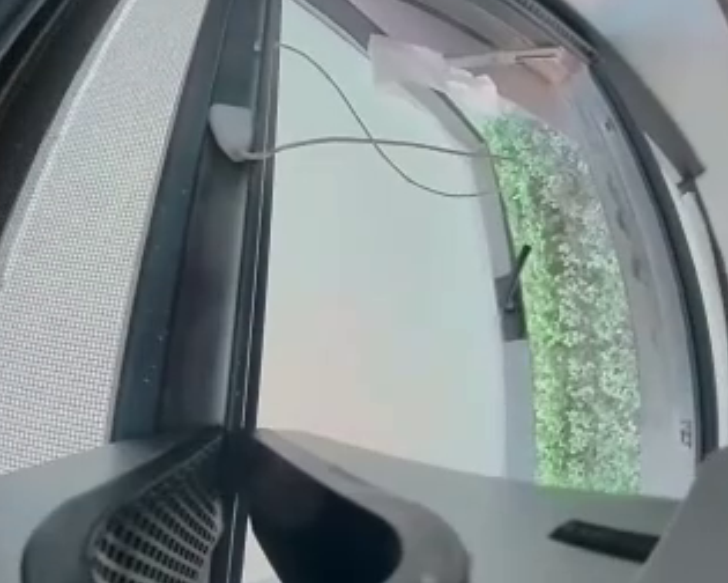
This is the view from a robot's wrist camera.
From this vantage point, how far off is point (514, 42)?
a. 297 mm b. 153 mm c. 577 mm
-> c
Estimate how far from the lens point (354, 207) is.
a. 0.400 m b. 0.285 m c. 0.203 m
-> a
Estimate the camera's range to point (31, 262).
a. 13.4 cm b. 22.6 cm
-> a
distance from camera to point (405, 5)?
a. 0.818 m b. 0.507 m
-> b
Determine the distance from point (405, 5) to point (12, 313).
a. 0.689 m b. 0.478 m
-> a
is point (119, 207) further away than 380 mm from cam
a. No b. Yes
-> a
